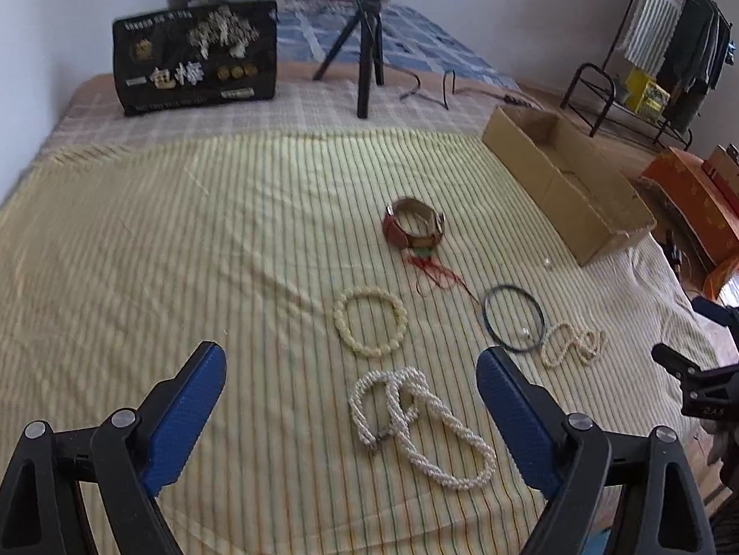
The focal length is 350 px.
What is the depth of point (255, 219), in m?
0.307
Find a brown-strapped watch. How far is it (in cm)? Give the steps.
Pixel: (395, 235)
Edges: (382, 222), (444, 224)
Apparent size = √((444 - 382)² + (224 - 222)²) = 62 px
True size ≈ 5.9 cm
Distance = focal length × true size / apparent size = 350 × 5.9 / 62 = 33.3 cm
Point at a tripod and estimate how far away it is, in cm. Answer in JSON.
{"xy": [369, 6], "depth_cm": 39.9}
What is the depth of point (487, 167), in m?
0.430
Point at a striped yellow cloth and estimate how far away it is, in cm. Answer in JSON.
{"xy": [120, 257], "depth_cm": 25.4}
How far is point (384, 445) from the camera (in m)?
0.206
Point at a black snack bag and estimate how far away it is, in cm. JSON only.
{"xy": [204, 54], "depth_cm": 38.6}
